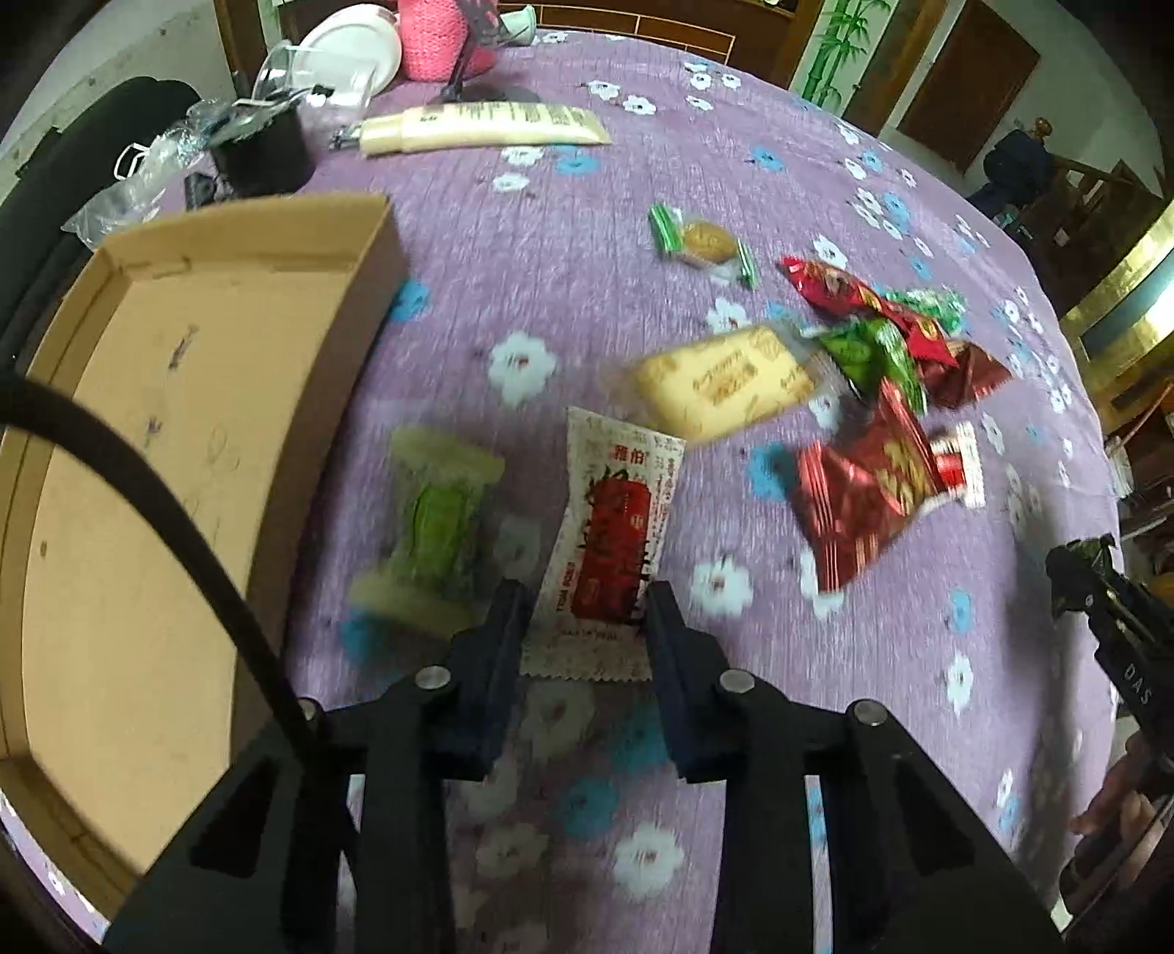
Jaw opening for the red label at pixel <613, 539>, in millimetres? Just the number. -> 16
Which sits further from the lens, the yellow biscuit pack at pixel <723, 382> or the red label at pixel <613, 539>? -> yellow biscuit pack
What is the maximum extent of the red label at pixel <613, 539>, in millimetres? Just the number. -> 40
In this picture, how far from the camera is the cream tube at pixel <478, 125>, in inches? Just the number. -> 7.3
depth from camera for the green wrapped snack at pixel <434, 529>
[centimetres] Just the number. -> 11.2
